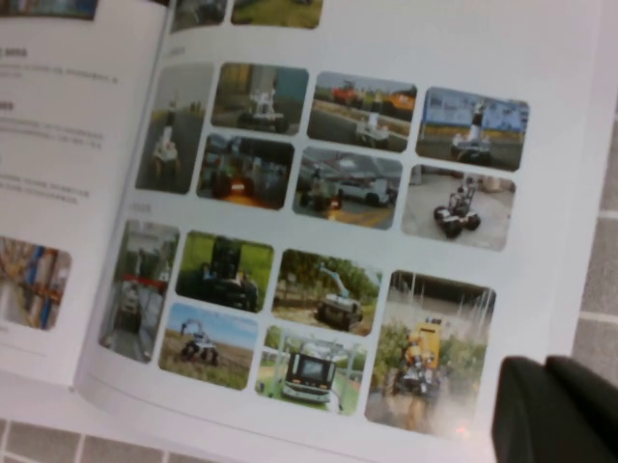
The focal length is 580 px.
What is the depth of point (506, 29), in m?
0.235
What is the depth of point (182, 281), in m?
0.243
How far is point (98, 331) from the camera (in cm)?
27.0
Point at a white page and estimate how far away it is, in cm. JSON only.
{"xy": [494, 50], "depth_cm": 23.4}
